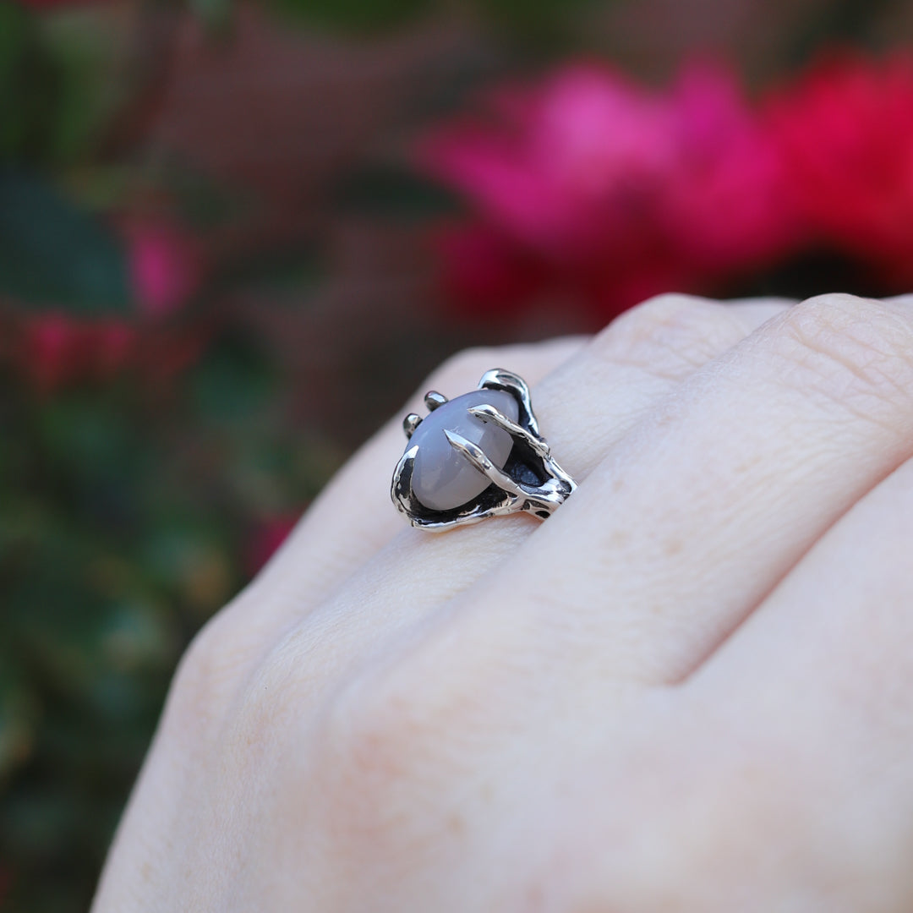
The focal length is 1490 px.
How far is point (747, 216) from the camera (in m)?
0.23
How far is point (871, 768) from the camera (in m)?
0.13
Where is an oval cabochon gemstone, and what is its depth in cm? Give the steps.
Pixel: (447, 464)
Edge pixels: (423, 503), (499, 390)
Apparent size = √((499 − 423)² + (503 − 390)²) = 136 px
Real size ≈ 1.5 cm
Depth = focal length × real size ÷ apparent size = 1490 × 1.5 ÷ 136 = 16.4 cm
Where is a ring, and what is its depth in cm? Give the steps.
Pixel: (478, 459)
Edge pixels: (391, 485), (543, 440)
Apparent size = √((543 − 391)² + (485 − 440)²) = 159 px
Real size ≈ 1.7 cm
Depth = focal length × real size ÷ apparent size = 1490 × 1.7 ÷ 159 = 15.9 cm
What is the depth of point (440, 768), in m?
0.14
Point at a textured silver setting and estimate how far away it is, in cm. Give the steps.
Pixel: (506, 483)
Edge pixels: (391, 498), (547, 446)
Apparent size = √((547 − 391)² + (498 − 446)²) = 164 px
Real size ≈ 1.8 cm
Depth = focal length × real size ÷ apparent size = 1490 × 1.8 ÷ 164 = 16.4 cm
